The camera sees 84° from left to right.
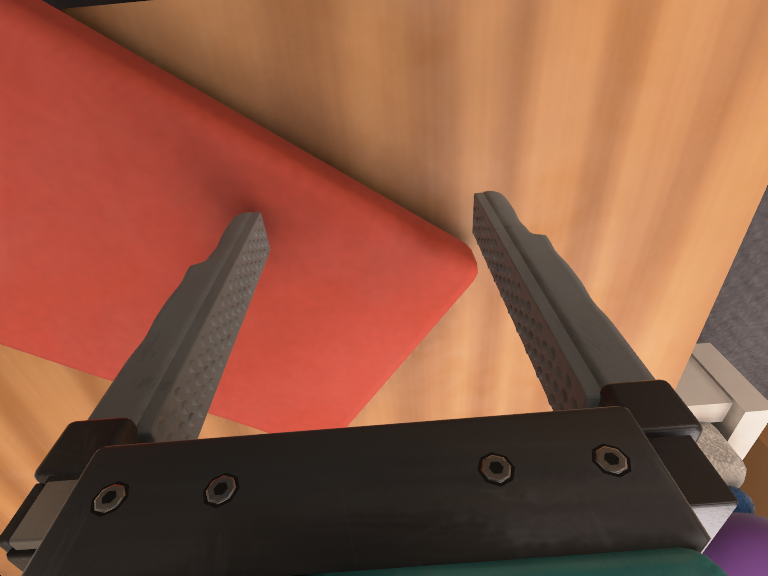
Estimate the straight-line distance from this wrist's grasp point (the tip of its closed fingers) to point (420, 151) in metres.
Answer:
0.047

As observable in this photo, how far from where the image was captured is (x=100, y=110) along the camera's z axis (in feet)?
0.488

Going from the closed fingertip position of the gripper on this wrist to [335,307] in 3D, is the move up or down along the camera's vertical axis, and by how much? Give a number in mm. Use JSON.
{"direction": "down", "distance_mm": 35}

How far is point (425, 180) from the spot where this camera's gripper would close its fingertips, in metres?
0.046

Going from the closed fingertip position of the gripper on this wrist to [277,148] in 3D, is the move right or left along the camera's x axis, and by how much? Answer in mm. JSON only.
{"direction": "left", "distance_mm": 36}

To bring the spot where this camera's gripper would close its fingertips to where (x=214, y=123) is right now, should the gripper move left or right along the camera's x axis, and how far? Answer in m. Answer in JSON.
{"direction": "left", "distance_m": 0.056}

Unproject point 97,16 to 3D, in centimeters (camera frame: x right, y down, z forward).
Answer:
(-10.6, -10.0, 15.7)

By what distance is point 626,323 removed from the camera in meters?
0.249

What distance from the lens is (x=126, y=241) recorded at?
0.178 metres

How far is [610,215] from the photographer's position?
0.686ft

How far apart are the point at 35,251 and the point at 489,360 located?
23.6cm

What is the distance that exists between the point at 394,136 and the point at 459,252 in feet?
0.193

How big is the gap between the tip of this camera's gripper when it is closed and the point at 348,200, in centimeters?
1.5

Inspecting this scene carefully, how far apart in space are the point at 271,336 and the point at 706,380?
4.662 feet

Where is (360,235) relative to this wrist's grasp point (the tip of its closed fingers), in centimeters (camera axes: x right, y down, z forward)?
(-0.4, 0.4, 1.4)

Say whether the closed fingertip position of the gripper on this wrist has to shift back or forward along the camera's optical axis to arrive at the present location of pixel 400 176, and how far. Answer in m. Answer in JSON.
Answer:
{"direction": "forward", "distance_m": 0.028}

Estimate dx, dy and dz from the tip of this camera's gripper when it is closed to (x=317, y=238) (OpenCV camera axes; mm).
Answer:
(-22, 5, 14)

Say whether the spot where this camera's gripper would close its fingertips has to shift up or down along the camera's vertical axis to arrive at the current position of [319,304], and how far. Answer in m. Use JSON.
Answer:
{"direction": "down", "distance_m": 0.034}

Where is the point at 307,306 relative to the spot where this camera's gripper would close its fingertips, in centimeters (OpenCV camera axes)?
(-3.0, 3.5, 3.4)

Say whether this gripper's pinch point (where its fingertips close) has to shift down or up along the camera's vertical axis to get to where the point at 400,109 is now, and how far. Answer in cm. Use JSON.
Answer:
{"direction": "up", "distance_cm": 4.9}
